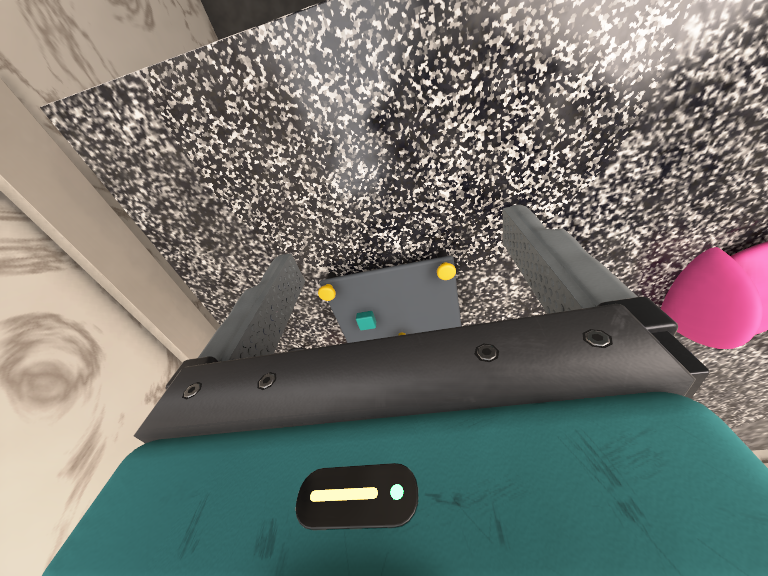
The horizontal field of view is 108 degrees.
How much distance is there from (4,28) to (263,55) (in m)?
0.475

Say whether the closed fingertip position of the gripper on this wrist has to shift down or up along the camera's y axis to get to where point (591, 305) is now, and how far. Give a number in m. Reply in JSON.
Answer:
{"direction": "down", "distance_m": 0.026}

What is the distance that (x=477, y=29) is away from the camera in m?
0.294

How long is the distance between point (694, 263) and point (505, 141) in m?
0.379

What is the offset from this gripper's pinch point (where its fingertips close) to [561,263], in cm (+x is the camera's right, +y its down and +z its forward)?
(5.3, 1.3, -5.8)

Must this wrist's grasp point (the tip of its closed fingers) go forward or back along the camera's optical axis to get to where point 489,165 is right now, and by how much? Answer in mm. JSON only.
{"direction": "forward", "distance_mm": 223}

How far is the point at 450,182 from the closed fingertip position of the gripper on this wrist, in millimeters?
282

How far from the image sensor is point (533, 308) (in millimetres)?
521

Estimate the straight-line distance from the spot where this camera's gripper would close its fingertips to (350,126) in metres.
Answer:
0.273

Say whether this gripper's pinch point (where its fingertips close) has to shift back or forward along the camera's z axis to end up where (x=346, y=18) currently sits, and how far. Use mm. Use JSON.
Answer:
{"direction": "forward", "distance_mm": 141}

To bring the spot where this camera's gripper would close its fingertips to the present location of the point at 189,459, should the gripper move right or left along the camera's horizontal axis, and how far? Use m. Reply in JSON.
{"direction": "left", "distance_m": 0.043}

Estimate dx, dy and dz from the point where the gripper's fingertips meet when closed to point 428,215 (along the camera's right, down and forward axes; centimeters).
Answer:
(6.1, -8.6, 26.7)

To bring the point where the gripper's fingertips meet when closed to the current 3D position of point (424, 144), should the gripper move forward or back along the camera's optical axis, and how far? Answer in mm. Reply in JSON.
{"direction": "forward", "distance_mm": 210}

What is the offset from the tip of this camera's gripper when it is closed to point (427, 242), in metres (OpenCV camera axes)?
(0.063, -0.051, 0.295)

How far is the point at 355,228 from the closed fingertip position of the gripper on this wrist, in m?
0.297

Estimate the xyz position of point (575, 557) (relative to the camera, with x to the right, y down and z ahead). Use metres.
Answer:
(0.022, 0.031, 0.033)

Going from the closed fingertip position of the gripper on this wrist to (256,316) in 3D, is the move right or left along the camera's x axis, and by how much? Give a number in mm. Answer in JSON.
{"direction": "left", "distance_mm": 58}

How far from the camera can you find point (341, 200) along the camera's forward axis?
40.9 centimetres

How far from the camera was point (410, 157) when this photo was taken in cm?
37.1

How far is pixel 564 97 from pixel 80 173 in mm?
723
